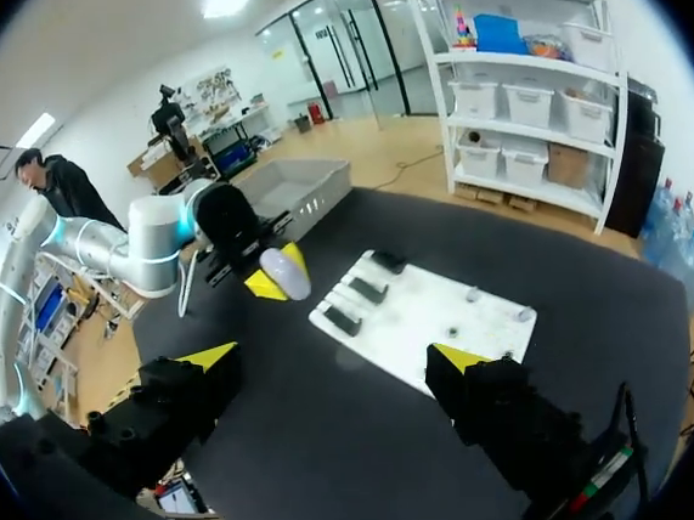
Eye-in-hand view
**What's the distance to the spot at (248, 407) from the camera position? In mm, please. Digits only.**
307

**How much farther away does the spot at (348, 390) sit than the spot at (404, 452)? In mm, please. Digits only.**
75

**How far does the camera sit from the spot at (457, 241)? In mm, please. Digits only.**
411

